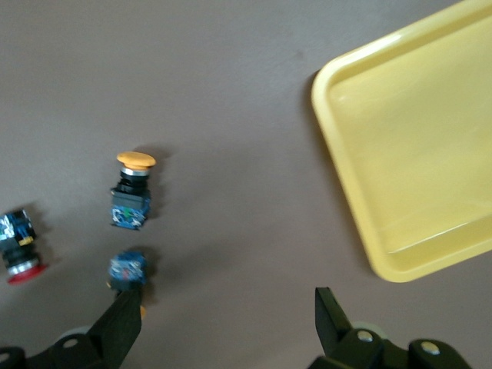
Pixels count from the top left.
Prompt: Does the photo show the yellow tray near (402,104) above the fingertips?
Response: Yes.

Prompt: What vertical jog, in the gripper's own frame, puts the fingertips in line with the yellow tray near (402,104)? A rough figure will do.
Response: Measured in the wrist cam image, the yellow tray's vertical distance from the end effector's aim line is 0.13 m up.

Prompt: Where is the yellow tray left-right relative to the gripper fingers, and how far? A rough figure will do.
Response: The side-to-side move that centers the gripper on the yellow tray is 0.18 m right.

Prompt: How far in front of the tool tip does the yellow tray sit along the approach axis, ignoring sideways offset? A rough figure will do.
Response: Along where the gripper points, the separation between its tips and the yellow tray is 0.18 m.

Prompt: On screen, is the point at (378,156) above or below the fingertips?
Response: In the shot, the point at (378,156) is above the fingertips.

